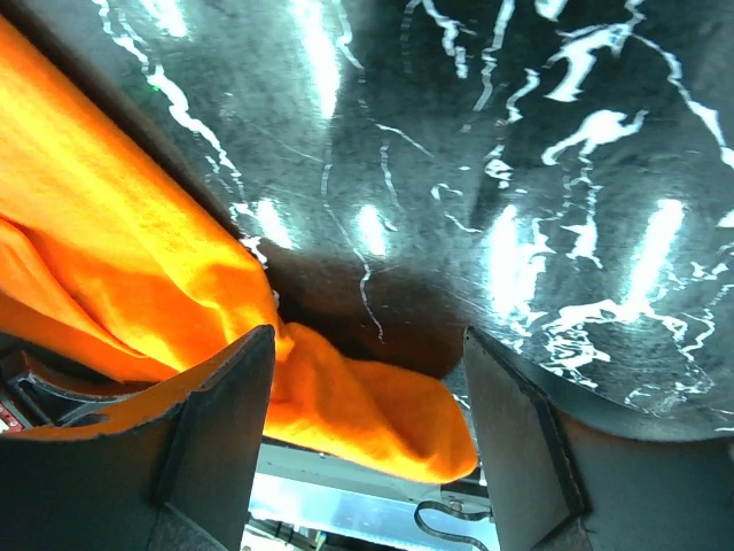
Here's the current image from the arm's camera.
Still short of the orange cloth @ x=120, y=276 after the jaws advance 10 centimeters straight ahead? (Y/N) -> N.
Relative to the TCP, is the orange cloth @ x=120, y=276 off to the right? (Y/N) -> N.
